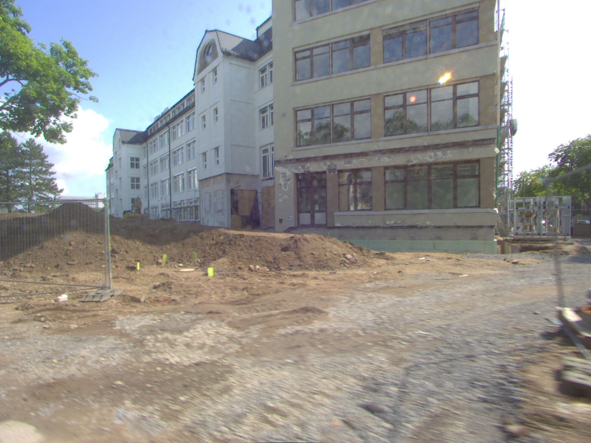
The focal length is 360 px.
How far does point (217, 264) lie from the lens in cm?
1178

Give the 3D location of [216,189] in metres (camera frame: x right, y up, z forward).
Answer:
(-8.09, 3.10, 37.08)

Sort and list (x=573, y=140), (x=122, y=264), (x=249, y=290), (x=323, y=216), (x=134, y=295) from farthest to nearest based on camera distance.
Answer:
1. (x=573, y=140)
2. (x=323, y=216)
3. (x=122, y=264)
4. (x=249, y=290)
5. (x=134, y=295)

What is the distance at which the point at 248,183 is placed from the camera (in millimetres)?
37164

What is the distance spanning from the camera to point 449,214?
66.8ft

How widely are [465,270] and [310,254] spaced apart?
5.06 m

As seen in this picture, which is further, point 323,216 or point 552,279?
point 323,216

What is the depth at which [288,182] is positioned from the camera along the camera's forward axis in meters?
24.6

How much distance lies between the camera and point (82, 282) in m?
9.17

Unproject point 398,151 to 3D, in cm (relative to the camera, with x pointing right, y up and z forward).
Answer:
(606, 400, 2169)

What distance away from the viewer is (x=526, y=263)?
1417cm

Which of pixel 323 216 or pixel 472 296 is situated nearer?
pixel 472 296

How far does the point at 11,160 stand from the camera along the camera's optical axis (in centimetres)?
6361

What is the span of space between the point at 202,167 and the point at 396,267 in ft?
103

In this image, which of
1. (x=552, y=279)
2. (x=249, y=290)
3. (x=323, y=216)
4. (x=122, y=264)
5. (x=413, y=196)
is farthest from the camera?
(x=413, y=196)

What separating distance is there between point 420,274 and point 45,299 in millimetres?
9265

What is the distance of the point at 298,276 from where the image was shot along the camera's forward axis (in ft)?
34.3

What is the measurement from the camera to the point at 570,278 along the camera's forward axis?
10187 mm

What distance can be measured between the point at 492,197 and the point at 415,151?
4.74 metres

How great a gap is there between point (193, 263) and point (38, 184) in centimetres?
6627

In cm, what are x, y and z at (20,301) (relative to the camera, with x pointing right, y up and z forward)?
(-519, -144, 667)

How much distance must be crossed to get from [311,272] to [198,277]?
3471 mm

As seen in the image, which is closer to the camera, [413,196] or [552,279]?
[552,279]
